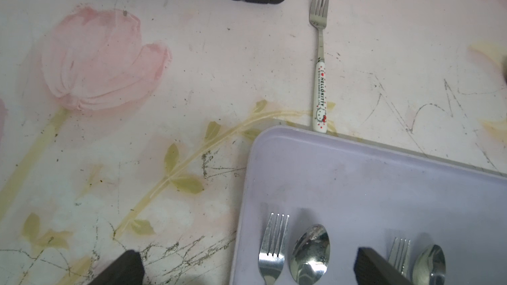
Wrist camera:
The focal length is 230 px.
The fork near (x=318, y=12): nearer than 0.1 m to the end effector's fingertips?
[a] Yes
[b] No
Answer: b
Is the tray near (x=376, y=194) less than 0.33 m from the gripper's fingertips?
[a] Yes
[b] No
Answer: a
